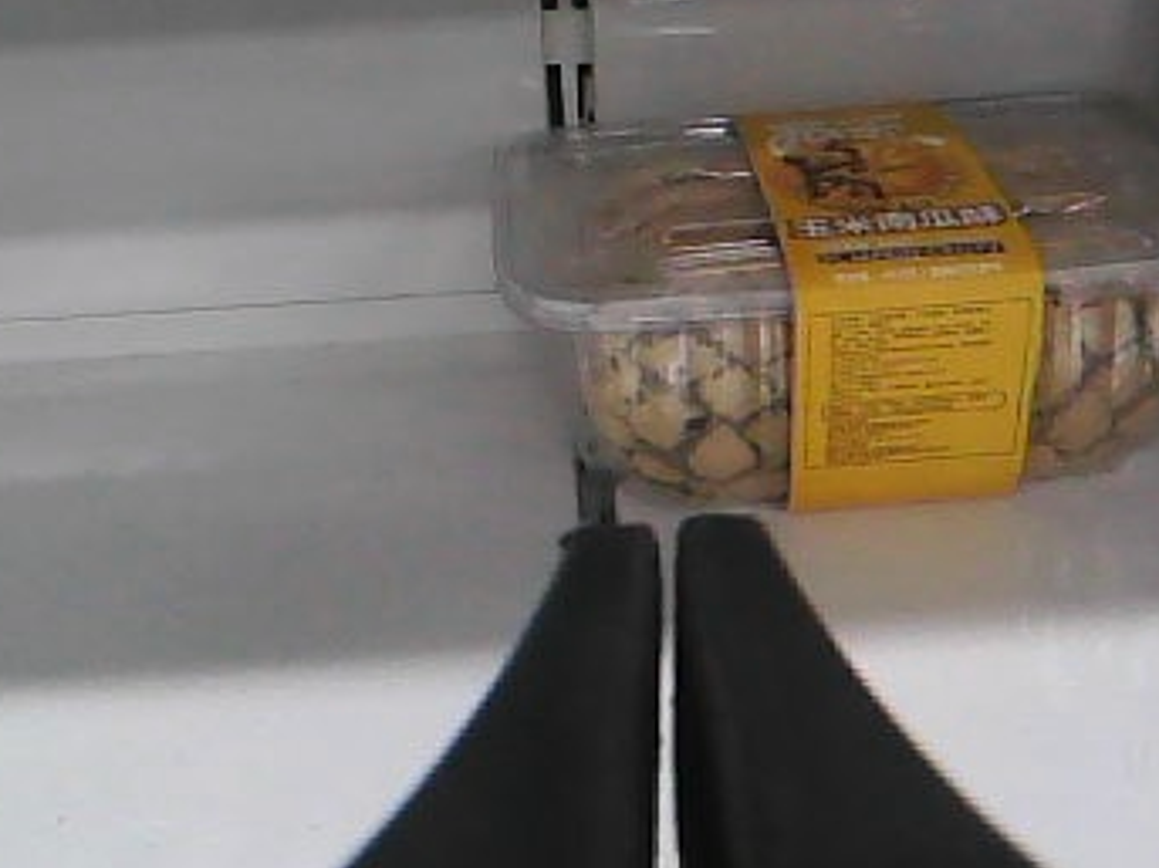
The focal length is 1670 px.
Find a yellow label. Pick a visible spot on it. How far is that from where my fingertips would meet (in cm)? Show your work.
Where the fingertips would meet: pixel (656, 643), depth ≈ 12.0 cm
Yellow label: pixel (910, 254), depth ≈ 48.1 cm
Ahead = object depth - fingertip depth = 48.1 - 12.0 = 36.1 cm
Right of the fingertips ≈ 7.3 cm
Down from the fingertips ≈ -2.2 cm
Straight-line distance = sqrt(ahead^2 + right^2 + down^2) = sqrt(36.1^2 + 7.3^2 + (-2.2)^2) = 36.9 cm
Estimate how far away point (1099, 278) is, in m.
0.482
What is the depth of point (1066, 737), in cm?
42.8
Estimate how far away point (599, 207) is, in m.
0.540
